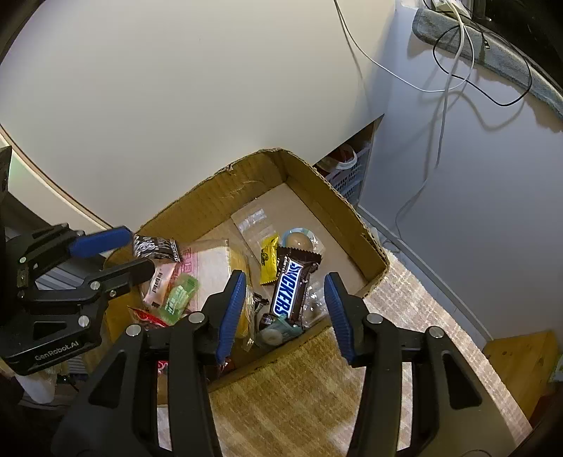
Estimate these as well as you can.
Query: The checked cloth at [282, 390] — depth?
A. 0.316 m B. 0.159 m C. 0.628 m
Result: B
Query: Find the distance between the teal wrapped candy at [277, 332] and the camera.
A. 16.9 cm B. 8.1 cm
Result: A
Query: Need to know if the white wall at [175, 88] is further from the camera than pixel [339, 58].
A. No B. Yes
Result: A
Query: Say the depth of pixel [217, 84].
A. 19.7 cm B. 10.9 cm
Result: A
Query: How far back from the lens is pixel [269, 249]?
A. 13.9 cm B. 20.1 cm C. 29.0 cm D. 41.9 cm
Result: B
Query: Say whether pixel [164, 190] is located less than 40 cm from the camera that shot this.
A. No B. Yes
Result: B
